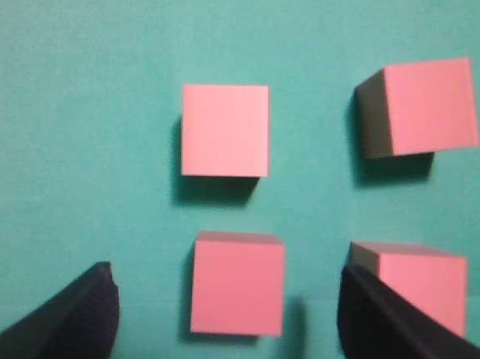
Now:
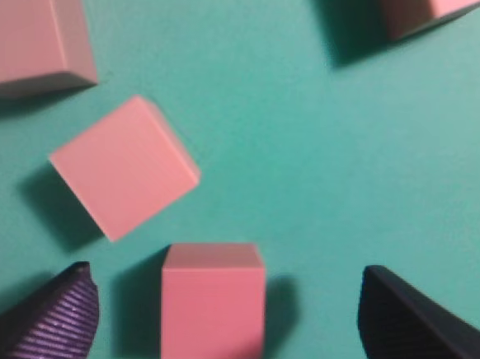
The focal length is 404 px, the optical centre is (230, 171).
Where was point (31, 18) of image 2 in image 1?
out of view
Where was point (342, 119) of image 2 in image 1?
out of view
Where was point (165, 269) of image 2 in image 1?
moved
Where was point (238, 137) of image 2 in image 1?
out of view
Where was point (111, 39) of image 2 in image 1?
out of view
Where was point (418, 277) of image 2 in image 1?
out of view
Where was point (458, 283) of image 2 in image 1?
out of view
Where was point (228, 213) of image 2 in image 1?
out of view
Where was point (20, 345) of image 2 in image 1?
on the gripper
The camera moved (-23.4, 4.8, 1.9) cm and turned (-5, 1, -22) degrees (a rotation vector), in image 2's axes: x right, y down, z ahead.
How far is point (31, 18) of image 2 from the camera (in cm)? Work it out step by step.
Same point in image 1: out of view, so can't triangulate
Depth by eye ≈ 10.6 cm
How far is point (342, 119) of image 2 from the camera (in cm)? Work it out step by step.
Same point in image 1: out of view, so can't triangulate
Depth by eye ≈ 14.3 cm
